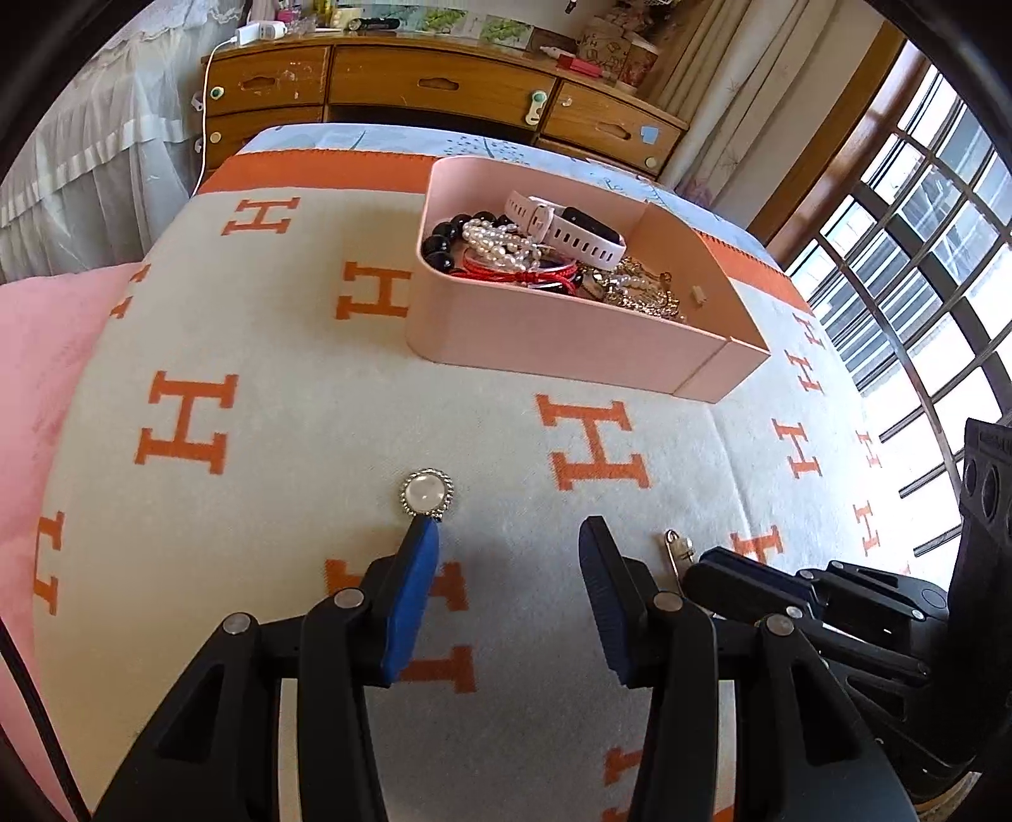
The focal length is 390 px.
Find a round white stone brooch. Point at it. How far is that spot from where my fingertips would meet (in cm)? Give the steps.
Where the fingertips would meet: pixel (503, 530), depth ≈ 13.1 cm
Round white stone brooch: pixel (427, 495), depth ≈ 13.3 cm
Ahead = object depth - fingertip depth = 13.3 - 13.1 = 0.2 cm
Right of the fingertips ≈ -2.6 cm
Down from the fingertips ≈ -1.2 cm
Total distance = √(ahead² + right² + down²) = √(0.2² + (-2.6)² + (-1.2)²) = 2.9 cm
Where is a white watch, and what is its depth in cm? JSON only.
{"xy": [570, 228], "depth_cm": 16.9}
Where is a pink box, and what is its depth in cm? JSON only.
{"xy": [557, 342], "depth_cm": 15.6}
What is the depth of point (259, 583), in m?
0.101
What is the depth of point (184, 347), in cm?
12.9
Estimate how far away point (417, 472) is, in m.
0.136
